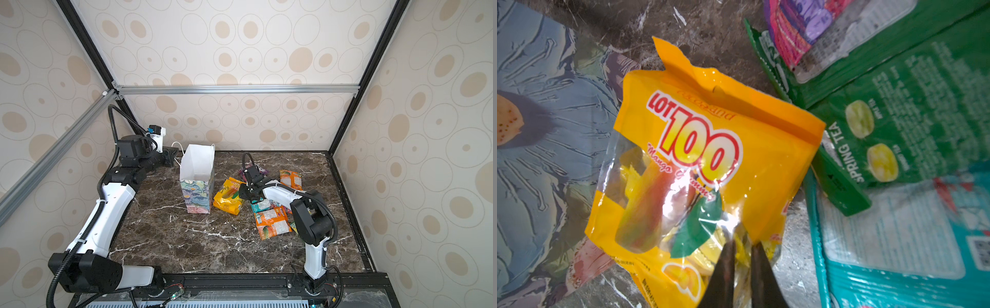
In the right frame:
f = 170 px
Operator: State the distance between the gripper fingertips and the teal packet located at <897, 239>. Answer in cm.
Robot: 8 cm.
